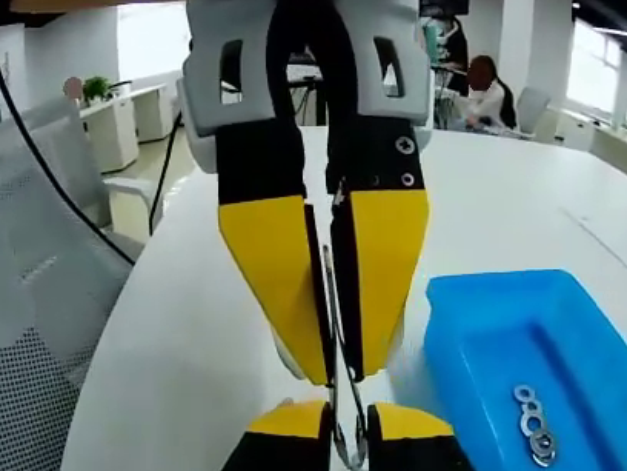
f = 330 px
- the blue container at (474, 328) / the washers at (530, 427) distance: 8.4 cm
- the blue container at (474, 328) depth value: 20.4 cm
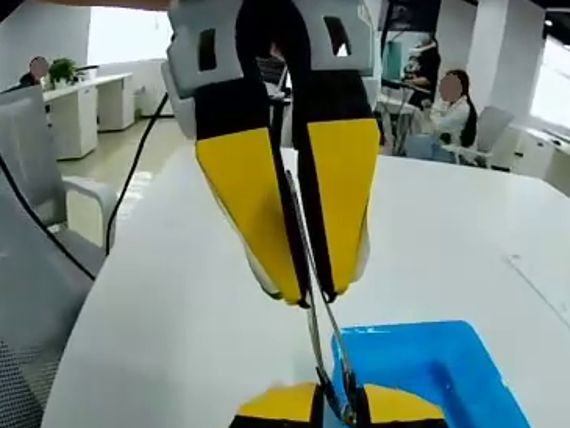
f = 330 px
- pixel (562, 191) / pixel (194, 345) distance: 329.0 cm
- pixel (194, 345) depth value: 27.1 cm
